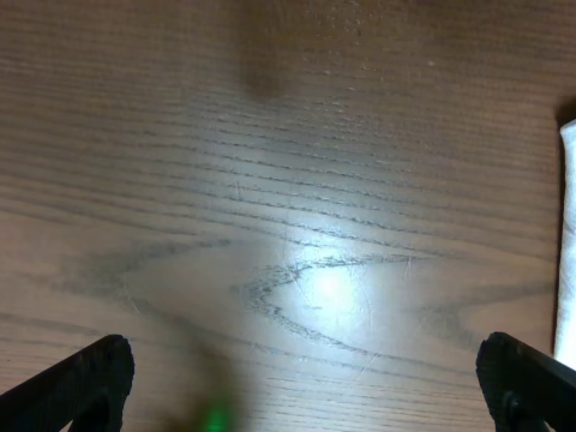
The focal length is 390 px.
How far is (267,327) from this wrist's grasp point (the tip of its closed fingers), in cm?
14.5

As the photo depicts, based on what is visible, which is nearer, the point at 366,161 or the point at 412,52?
the point at 412,52

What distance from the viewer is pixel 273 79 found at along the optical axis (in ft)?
0.579

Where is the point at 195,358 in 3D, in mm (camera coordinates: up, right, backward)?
(-90, -59, -249)

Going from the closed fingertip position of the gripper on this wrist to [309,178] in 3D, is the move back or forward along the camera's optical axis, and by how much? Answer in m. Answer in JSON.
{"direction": "forward", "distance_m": 0.100}

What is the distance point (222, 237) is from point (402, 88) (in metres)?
0.117

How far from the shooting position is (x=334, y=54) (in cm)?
17.0

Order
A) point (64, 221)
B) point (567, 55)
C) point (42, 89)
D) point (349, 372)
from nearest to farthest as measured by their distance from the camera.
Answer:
point (567, 55), point (42, 89), point (64, 221), point (349, 372)

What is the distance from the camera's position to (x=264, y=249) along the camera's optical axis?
0.213m

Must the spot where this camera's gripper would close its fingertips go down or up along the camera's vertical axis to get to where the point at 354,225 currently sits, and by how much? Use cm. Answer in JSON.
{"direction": "up", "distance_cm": 2.9}

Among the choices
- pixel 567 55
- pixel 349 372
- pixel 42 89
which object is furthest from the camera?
pixel 349 372

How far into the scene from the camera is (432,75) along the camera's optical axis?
0.171 m

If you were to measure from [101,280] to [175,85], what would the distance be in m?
0.121

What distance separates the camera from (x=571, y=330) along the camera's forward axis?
221 mm

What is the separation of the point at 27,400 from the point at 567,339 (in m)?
0.268

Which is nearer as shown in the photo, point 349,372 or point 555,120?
point 555,120

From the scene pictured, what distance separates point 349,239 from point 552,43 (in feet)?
0.420

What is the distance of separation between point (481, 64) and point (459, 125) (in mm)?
28

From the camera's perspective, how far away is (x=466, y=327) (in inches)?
8.95

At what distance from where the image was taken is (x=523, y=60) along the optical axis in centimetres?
16.6

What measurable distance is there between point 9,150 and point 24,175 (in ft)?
0.045

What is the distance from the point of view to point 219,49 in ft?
0.567

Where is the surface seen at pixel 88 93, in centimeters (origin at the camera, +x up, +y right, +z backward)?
(5.7, -9.2, -18.4)

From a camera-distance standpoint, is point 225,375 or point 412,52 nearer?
point 412,52

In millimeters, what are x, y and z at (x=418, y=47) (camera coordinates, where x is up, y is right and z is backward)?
(74, 57, -167)

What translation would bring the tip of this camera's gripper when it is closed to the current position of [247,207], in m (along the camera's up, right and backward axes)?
(0.039, -0.024, -0.108)

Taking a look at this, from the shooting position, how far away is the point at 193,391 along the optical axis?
26.2 centimetres
